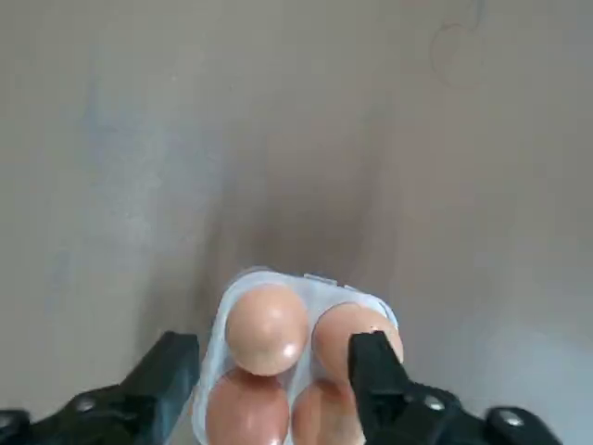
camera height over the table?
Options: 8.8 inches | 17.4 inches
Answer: 8.8 inches
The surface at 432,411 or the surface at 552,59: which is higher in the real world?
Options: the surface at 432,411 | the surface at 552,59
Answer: the surface at 432,411
